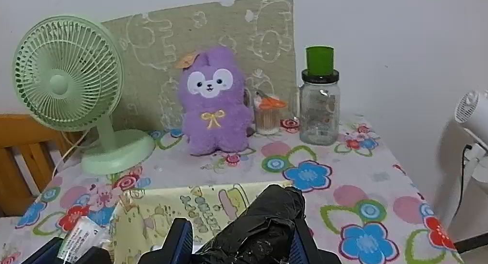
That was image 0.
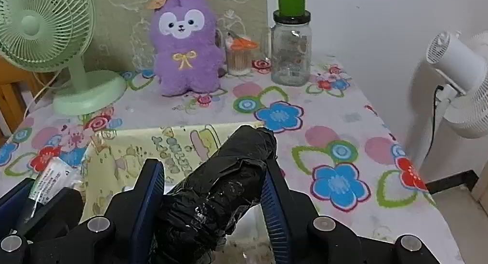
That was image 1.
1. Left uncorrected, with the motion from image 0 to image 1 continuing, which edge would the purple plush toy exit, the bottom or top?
top
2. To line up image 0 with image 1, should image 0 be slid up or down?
up
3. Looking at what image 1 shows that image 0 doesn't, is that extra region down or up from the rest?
down
